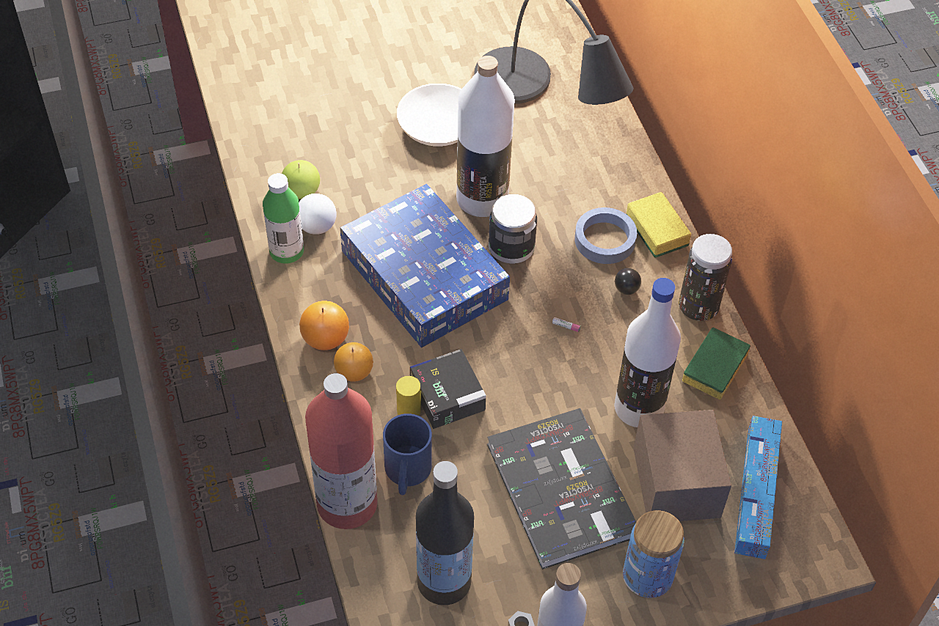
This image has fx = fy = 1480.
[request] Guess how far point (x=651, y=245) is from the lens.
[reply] 2.41 m
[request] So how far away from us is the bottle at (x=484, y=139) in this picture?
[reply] 2.31 m
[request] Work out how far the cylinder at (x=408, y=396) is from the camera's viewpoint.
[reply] 2.17 m
